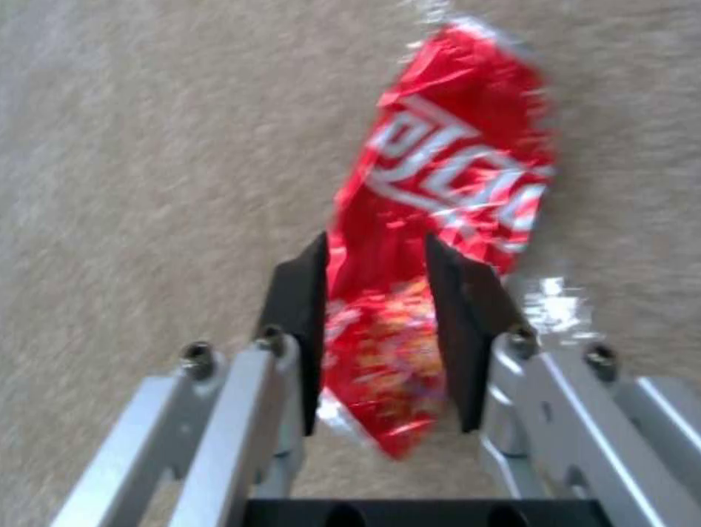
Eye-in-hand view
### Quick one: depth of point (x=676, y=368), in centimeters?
13.9 centimeters

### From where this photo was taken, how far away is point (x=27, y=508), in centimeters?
27.8 centimeters

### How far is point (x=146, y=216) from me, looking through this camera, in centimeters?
26.6 centimeters

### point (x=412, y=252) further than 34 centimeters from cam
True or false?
false

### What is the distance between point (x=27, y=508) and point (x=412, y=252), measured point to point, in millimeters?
335 millimeters

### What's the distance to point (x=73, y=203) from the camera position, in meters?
0.304 meters

